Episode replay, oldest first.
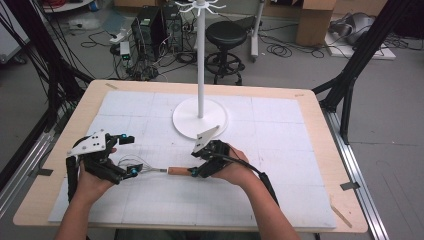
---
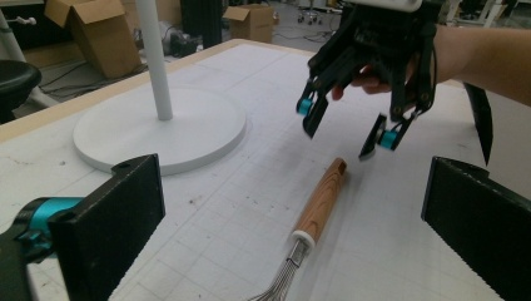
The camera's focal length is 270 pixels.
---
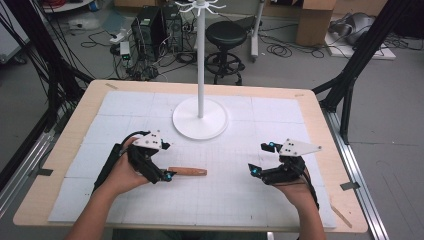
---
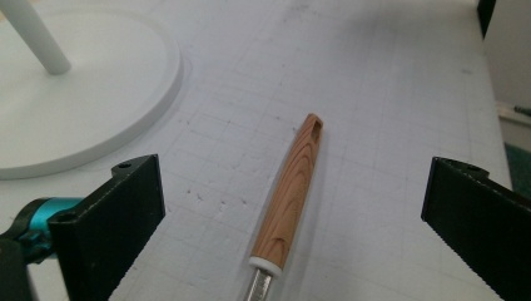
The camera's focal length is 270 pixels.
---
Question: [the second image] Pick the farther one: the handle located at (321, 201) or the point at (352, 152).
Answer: the point at (352, 152)

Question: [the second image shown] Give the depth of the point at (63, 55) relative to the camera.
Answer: 223.8 centimeters

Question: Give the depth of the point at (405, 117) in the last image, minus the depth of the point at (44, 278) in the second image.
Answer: 5.0 centimeters

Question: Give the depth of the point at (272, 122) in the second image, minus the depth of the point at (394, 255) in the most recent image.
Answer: 21.0 centimeters

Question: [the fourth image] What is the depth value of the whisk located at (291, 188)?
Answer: 16.8 centimeters

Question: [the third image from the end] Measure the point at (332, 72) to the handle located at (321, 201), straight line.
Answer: 11.8 centimeters

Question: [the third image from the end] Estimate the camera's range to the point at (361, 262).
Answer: 20.9 centimeters

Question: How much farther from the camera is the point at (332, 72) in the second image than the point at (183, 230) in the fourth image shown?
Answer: 8.1 centimeters

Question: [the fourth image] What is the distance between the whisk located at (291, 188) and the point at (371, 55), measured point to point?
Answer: 19.4 centimeters

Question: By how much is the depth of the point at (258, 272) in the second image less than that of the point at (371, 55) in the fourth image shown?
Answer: 8.6 centimeters

